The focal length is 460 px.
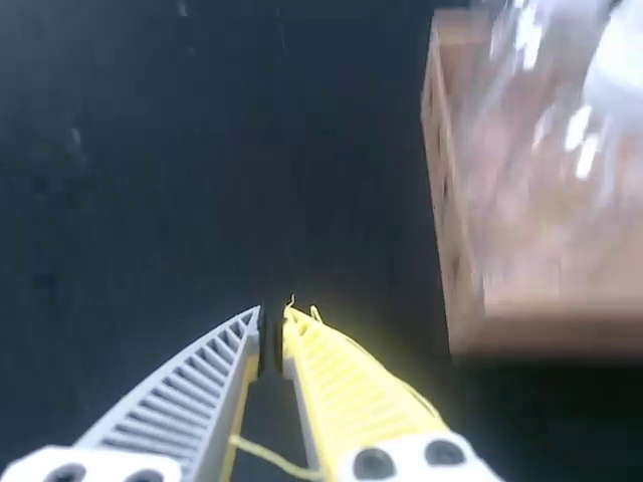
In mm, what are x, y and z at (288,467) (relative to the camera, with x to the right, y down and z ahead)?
(-7, 79, 155)

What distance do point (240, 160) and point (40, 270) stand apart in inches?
3.94

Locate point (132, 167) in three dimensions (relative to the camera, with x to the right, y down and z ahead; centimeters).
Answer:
(-8.5, -3.2, 21.8)

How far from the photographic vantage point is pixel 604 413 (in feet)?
0.510

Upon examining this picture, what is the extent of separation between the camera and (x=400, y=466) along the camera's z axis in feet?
0.234

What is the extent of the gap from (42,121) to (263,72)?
119mm

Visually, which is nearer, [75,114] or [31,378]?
[31,378]

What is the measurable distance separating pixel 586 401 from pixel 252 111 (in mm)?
187

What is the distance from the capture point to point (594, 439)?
0.152m

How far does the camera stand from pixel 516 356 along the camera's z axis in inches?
6.60

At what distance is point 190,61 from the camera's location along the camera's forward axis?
25.2 centimetres

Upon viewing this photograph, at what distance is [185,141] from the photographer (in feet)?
0.735

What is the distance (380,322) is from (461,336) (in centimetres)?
3.0

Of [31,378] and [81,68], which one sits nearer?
[31,378]

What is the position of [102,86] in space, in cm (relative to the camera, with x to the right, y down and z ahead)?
(-11.3, -8.0, 25.0)

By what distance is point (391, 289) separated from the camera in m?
0.182

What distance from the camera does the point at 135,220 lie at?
0.668ft

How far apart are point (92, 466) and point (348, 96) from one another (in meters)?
0.201

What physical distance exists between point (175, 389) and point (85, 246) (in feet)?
0.431

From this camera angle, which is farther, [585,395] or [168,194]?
[168,194]

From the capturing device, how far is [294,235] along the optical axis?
0.197 metres
